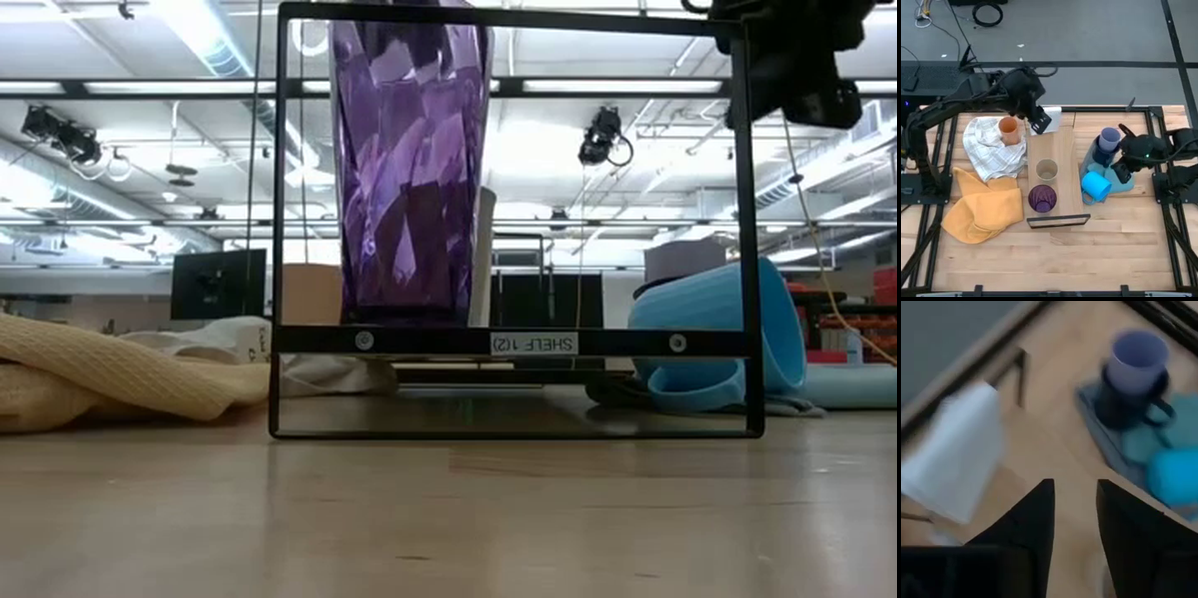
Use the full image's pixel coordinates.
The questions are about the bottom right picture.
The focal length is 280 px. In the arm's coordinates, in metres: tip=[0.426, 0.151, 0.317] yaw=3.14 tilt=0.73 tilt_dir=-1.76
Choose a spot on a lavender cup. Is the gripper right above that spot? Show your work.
Lavender cup: pixel (1137, 358)
Where the gripper would land: (1026, 539)
Gap right in the picture ≈ 0.143 m
Gap up in the picture ≈ 0.239 m
Picture right, in the arm's axes = (cos(yaw), sin(yaw)) = (cos(3.14), sin(3.14)) = (-1.000, 0.002)
Picture up, in the arm's axes = (-sin(yaw), cos(yaw)) = (-0.002, -1.000)
Move = gap right × picture right + gap up × picture up = 0.143 × (-1.000, 0.002) + 0.239 × (-0.002, -1.000) = (-0.143, -0.239) m
New position = tip + move = (0.426, 0.151) + (-0.143, -0.239) = (0.283, -0.088) m
Length of the move = √((-0.143)² + (-0.239)²) = 0.279 m
Lined up (within 0.02 m)? 0.279 ≥ 0.02, so no
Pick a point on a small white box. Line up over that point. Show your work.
Small white box: pixel (949, 457)
Where the gripper would land: (1026, 539)
Gap right in the picture ≈ -0.082 m
Gap up in the picture ≈ 0.060 m
Picture right, in the arm's axes = (cos(yaw), sin(yaw)) = (cos(3.14), sin(3.14)) = (-1.000, 0.002)
Picture up, in the arm's axes = (-sin(yaw), cos(yaw)) = (-0.002, -1.000)
Move = gap right × picture right + gap up × picture up = -0.082 × (-1.000, 0.002) + 0.060 × (-0.002, -1.000) = (0.082, -0.060) m
New position = tip + move = (0.426, 0.151) + (0.082, -0.060) = (0.508, 0.091) m
Length of the move = √(0.082² + (-0.060)²) = 0.102 m
Lined up before the move (within 0.02 m)? 0.102 ≥ 0.02, so no
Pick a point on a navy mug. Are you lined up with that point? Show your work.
Navy mug: pixel (1123, 409)
Where the gripper would land: (1026, 539)
Gap right in the picture ≈ 0.133 m
Gap up in the picture ≈ 0.181 m
Picture right, in the arm's axes = (cos(yaw), sin(yaw)) = (cos(3.14), sin(3.14)) = (-1.000, 0.002)
Picture up, in the arm's axes = (-sin(yaw), cos(yaw)) = (-0.002, -1.000)
Move = gap right × picture right + gap up × picture up = 0.133 × (-1.000, 0.002) + 0.181 × (-0.002, -1.000) = (-0.133, -0.181) m
New position = tip + move = (0.426, 0.151) + (-0.133, -0.181) = (0.293, -0.030) m
Length of the move = √((-0.133)² + (-0.181)²) = 0.225 m
Lined up (within 0.02 m)? 0.225 ≥ 0.02, so no
